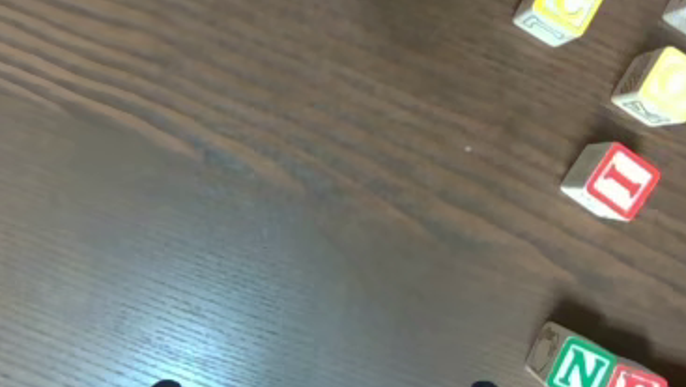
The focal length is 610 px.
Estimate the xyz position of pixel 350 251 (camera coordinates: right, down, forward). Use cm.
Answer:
(0.4, 3.2, 33.7)

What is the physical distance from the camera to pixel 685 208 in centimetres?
34.9

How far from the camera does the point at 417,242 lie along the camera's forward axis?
0.339m

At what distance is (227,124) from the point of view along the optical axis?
330 mm

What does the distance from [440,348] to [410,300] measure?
33 mm

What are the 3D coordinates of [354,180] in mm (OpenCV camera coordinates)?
(6, -7, 336)

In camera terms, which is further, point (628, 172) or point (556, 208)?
point (556, 208)

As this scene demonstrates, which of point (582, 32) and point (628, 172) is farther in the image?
point (582, 32)

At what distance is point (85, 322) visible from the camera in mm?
329

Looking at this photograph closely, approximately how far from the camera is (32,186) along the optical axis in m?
0.324

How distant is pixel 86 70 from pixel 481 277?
24.5 cm

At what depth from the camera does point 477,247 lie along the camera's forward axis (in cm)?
34.2

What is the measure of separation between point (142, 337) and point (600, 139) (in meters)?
0.278

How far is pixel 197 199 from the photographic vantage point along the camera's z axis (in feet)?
1.083

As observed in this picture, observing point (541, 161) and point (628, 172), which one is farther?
point (541, 161)

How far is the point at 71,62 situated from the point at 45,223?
0.089 metres

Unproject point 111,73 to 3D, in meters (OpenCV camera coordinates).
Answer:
(-0.126, -0.065, 0.324)

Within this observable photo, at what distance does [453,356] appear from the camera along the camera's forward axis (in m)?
0.344

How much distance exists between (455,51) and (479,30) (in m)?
0.017

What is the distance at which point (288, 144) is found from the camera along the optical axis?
33.2 cm

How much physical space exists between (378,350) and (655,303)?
160 mm
